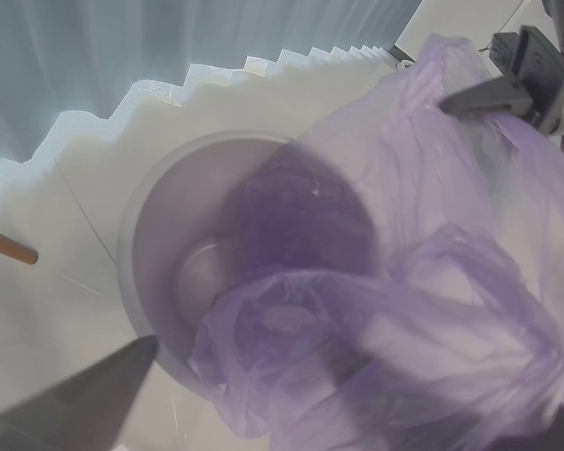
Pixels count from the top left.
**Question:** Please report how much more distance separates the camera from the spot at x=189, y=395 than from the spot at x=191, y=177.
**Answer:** 3.3 in

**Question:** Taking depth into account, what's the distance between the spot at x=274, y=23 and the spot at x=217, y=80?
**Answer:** 10.7 in

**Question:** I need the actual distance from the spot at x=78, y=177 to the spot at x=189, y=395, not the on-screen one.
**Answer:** 18.2 in

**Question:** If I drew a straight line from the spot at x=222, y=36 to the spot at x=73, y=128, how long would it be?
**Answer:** 18.3 in

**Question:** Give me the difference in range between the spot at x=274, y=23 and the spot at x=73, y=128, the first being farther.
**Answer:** 8.4 in

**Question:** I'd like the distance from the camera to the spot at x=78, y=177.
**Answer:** 12.8 in

